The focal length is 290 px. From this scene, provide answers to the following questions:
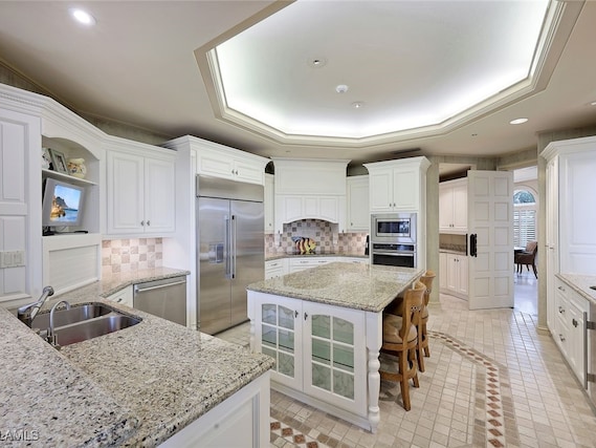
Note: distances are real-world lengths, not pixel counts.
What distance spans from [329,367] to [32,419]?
1.77 m

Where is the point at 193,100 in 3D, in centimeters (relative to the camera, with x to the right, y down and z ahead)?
(-96, -113, 266)

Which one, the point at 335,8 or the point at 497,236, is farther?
the point at 497,236

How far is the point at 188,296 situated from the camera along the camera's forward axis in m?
3.34

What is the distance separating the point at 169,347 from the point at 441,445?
176 centimetres

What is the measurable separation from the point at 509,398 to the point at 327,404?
1.46 metres

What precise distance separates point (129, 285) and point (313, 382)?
188 centimetres

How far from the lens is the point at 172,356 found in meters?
1.16

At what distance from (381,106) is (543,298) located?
3.14m

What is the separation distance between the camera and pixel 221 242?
3.61m

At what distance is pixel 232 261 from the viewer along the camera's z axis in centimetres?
371

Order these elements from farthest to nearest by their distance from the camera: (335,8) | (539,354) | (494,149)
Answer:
1. (494,149)
2. (539,354)
3. (335,8)

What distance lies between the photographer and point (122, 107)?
2832 millimetres

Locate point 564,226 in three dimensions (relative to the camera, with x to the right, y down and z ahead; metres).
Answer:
(2.77, 0.02, 2.96)

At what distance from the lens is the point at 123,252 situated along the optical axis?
327 centimetres

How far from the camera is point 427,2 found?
1.71 m

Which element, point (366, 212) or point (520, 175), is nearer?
point (366, 212)

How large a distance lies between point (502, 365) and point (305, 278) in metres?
2.08

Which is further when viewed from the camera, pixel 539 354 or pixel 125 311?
pixel 539 354

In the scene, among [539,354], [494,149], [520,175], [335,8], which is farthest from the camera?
[520,175]

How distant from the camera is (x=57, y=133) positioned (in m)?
2.12

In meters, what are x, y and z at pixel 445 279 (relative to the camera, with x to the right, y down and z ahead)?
(2.91, 1.09, 5.64)

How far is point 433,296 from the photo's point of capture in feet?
15.7
